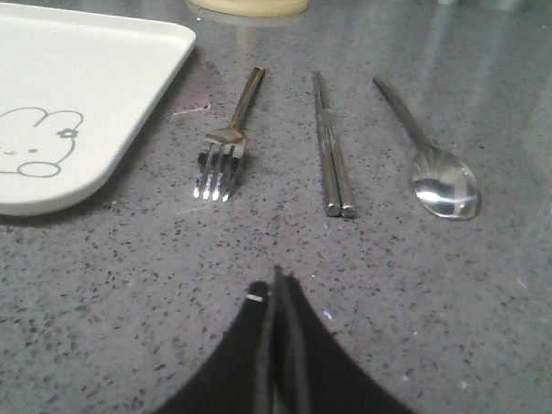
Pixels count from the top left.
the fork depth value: 23.1 cm
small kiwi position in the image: not in this picture
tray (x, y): (60, 99)
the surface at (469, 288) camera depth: 19.3 cm
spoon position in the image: (431, 155)
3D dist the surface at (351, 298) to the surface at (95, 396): 9.7 cm
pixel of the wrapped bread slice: not in frame
